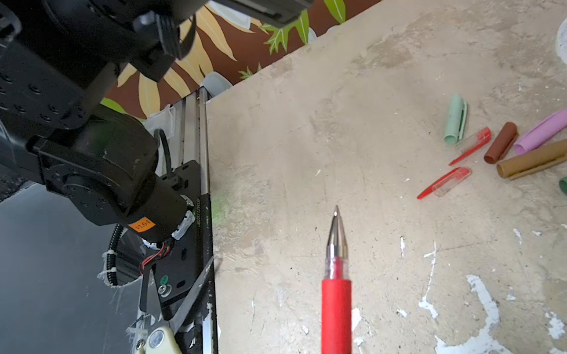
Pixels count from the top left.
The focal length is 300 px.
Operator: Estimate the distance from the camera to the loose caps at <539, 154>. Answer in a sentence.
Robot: The camera is 219 millimeters from the loose caps at <539, 154>.
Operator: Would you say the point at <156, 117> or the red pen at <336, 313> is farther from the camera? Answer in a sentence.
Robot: The point at <156, 117> is the more distant one.
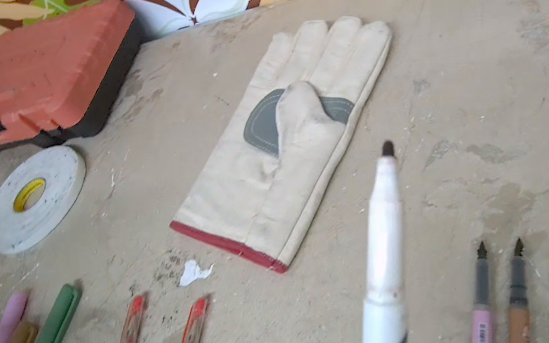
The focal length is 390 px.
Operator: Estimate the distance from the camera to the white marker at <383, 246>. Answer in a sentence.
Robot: The camera is 80 millimeters from the white marker at <383, 246>.
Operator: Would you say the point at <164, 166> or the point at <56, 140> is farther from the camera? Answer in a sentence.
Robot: The point at <56, 140> is the more distant one.
